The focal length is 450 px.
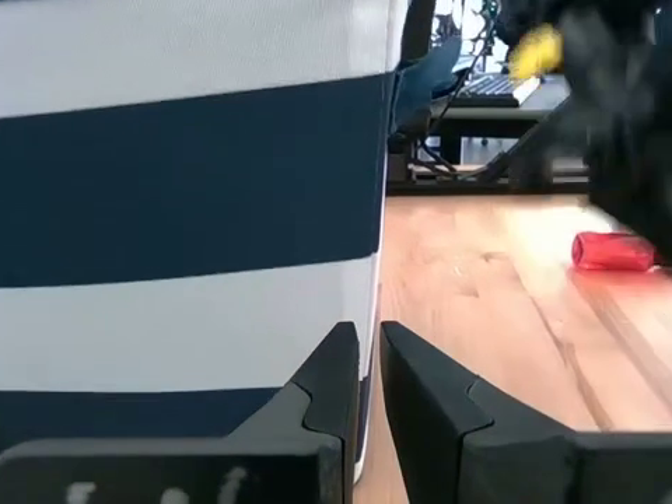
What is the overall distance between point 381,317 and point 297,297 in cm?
24.7

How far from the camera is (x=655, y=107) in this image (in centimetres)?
25.6

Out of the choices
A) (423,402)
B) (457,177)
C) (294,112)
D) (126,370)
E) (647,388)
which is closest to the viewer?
(423,402)

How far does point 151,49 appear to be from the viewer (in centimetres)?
12.7

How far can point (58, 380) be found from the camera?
0.196 m

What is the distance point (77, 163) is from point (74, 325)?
73mm

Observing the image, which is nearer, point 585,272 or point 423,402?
point 423,402

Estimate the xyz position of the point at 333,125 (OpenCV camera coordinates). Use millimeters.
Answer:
(-1, -40, 144)

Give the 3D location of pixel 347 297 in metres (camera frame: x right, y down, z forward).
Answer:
(0.004, 0.018, 0.179)

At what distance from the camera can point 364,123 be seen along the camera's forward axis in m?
0.145

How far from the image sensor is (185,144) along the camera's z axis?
14.2 centimetres

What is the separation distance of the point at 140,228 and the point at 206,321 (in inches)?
1.80

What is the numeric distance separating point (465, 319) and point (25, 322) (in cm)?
32.9

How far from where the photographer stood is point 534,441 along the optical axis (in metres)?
0.043

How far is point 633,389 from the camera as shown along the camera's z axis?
1.037 feet

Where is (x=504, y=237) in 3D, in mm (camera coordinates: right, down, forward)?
(204, -18, 557)

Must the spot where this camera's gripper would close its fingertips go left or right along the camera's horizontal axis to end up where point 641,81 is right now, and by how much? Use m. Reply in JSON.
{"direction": "right", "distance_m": 0.167}

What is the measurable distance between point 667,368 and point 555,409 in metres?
0.102

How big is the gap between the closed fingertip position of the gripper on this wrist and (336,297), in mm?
69

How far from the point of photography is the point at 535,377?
332 mm

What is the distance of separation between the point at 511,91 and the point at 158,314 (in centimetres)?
104.6

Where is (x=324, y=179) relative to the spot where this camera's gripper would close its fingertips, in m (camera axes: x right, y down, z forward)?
(-0.011, -0.044, 0.043)

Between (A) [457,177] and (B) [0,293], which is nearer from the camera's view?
(B) [0,293]

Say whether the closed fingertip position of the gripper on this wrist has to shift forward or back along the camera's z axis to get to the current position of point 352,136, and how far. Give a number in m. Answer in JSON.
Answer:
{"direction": "forward", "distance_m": 0.037}

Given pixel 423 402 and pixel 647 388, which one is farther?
pixel 647 388

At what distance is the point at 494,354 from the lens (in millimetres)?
358

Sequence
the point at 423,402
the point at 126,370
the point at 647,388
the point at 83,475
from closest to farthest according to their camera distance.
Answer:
1. the point at 83,475
2. the point at 423,402
3. the point at 126,370
4. the point at 647,388
